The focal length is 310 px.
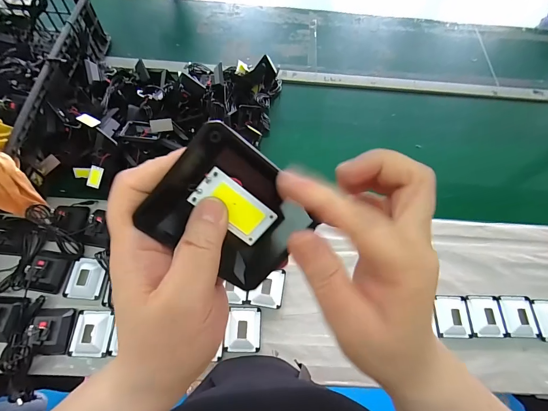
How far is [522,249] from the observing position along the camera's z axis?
2.273ft

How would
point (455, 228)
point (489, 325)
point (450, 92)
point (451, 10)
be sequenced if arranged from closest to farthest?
point (489, 325) < point (455, 228) < point (450, 92) < point (451, 10)

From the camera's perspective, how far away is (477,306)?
633 millimetres

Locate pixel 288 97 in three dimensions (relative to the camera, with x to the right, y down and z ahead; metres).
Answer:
(0.043, -0.313, 0.895)

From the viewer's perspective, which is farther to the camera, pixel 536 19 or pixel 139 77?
pixel 536 19

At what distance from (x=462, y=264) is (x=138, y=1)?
4.142ft

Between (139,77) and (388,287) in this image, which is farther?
(139,77)

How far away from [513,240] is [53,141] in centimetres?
106.6

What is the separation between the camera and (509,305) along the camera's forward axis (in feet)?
2.083

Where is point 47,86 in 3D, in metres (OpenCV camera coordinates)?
(-0.501, -0.263, 0.680)

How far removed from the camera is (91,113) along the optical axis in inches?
27.71

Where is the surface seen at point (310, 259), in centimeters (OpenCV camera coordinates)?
(1.7, 2.5, 14.6)

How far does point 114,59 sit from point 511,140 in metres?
1.569

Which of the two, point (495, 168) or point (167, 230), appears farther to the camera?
point (495, 168)

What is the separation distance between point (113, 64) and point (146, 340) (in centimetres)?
95.1

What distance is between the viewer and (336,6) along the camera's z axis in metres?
1.661

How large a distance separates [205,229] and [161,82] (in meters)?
0.730

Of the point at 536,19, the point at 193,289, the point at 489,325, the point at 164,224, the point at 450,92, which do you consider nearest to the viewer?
the point at 193,289

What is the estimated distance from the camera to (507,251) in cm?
69.1

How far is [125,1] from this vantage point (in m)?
1.042

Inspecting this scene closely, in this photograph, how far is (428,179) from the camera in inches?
6.20

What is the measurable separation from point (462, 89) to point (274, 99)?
53.5 cm

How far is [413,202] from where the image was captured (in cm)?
15.8
